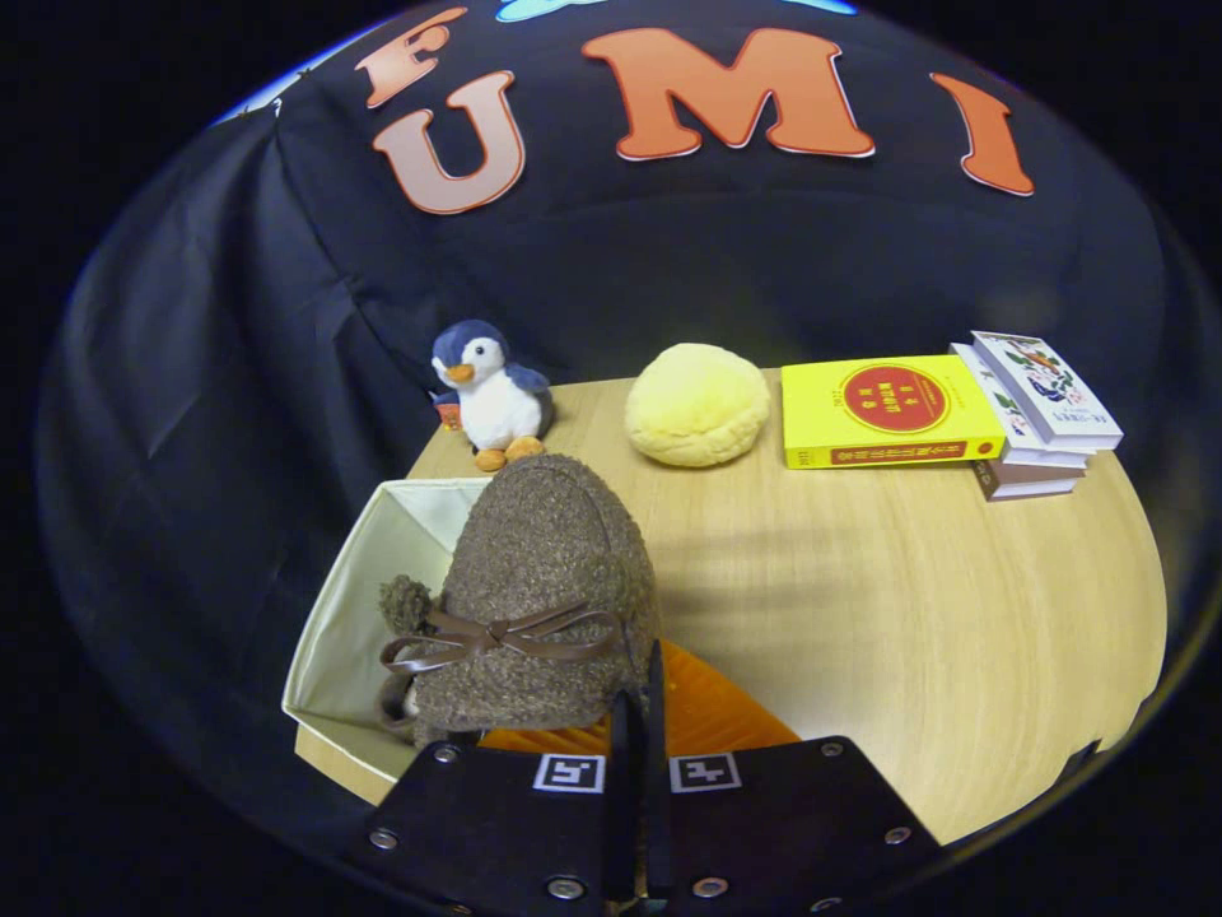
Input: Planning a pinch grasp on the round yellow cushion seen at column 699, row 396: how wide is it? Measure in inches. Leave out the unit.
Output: 6.2
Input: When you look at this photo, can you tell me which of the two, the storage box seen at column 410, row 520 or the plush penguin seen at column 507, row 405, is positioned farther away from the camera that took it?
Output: plush penguin
